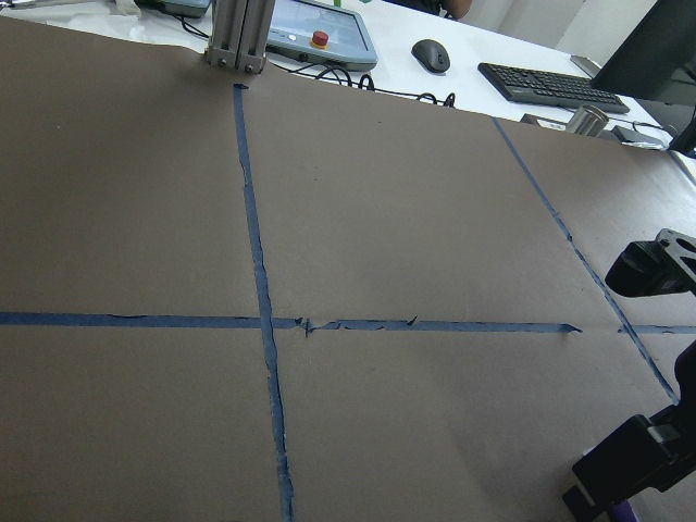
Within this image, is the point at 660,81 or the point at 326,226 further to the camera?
the point at 660,81

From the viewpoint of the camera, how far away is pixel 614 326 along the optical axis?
0.536 metres

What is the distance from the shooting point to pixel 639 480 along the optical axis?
326mm

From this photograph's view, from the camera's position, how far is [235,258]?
427 mm

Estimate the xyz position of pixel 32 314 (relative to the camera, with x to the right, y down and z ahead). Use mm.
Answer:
(-211, 34, 336)

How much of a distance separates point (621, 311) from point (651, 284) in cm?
27.3

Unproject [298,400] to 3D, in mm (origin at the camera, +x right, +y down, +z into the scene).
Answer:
(-35, 97, 358)

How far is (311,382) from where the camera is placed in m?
0.372

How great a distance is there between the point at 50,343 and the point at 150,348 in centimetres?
6.1

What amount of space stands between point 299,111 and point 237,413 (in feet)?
1.310

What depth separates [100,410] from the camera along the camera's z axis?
1.018 ft

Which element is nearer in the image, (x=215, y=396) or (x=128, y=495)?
(x=128, y=495)

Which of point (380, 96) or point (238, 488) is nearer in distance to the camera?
point (238, 488)

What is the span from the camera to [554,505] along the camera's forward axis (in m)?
0.368

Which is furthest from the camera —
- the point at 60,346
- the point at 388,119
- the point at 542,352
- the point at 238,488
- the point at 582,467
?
the point at 388,119

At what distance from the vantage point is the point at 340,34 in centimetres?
100.2

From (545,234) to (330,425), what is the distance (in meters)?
0.390

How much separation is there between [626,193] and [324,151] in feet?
1.608

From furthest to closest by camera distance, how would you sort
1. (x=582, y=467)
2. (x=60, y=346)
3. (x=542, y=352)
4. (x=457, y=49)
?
(x=457, y=49)
(x=542, y=352)
(x=582, y=467)
(x=60, y=346)

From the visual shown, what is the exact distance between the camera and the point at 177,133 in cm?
51.2

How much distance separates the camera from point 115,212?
16.46 inches

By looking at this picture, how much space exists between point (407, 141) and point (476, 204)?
0.411 feet

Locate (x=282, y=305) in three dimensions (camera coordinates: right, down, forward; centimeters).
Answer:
(-5.4, 3.3, 41.0)
